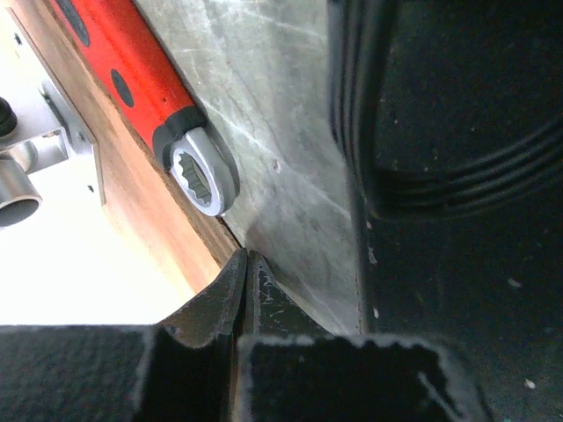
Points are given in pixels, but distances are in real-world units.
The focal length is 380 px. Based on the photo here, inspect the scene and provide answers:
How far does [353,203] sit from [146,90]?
0.073 metres

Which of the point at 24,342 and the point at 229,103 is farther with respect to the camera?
the point at 229,103

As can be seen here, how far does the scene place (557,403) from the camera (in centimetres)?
6.2

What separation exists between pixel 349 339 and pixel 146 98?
0.334 ft

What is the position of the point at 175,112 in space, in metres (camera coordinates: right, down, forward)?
(-0.031, -0.029, 0.109)

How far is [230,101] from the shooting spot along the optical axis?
0.300 feet

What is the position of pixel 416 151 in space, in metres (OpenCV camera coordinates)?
(0.019, -0.009, 0.055)

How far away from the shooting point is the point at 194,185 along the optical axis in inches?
4.84

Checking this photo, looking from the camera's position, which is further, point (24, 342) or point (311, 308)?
point (311, 308)

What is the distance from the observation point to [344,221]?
81mm

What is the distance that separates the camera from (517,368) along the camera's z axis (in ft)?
0.214

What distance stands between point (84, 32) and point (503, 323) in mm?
142

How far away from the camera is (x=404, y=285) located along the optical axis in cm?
7.5

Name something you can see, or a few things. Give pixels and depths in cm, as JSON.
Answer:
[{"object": "red-handled wrench", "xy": [126, 71], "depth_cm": 11.3}]

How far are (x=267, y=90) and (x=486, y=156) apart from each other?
4.3 cm

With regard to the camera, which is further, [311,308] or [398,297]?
[311,308]

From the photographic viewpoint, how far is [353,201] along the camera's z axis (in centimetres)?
7.4

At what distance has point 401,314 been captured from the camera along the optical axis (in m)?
0.081
